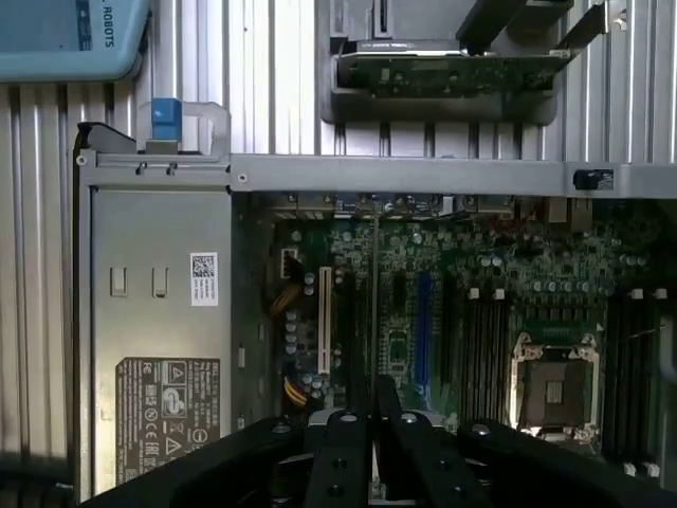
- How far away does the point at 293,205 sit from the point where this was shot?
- Depth: 23.5 centimetres.
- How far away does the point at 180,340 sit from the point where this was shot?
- Depth: 19.8 centimetres.
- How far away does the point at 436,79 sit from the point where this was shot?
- Depth: 31.5 centimetres.
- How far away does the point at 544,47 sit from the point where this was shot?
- Depth: 36.0 centimetres.
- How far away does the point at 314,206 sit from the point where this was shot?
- Depth: 23.6 centimetres.
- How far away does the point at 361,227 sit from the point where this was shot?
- Depth: 34.7 centimetres.
